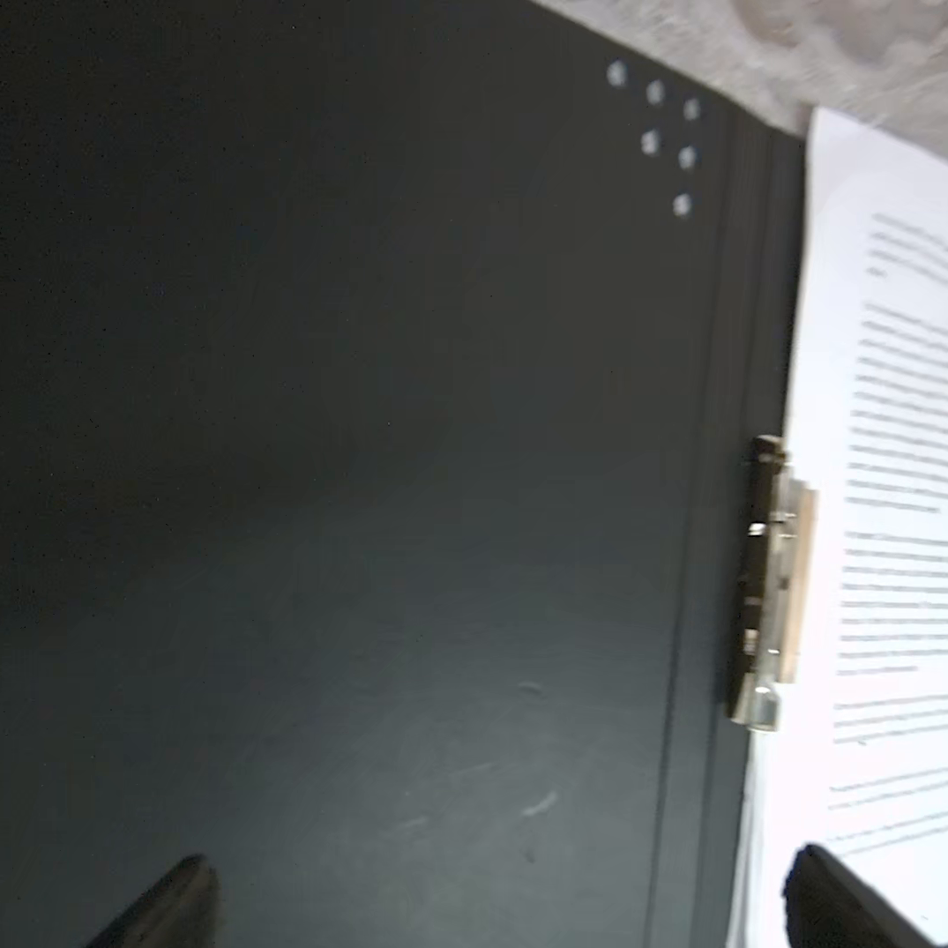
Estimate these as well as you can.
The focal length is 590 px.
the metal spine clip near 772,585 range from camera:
216 millimetres
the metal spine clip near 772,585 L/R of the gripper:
right
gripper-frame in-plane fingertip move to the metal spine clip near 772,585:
101 millimetres to the right / 22 millimetres down
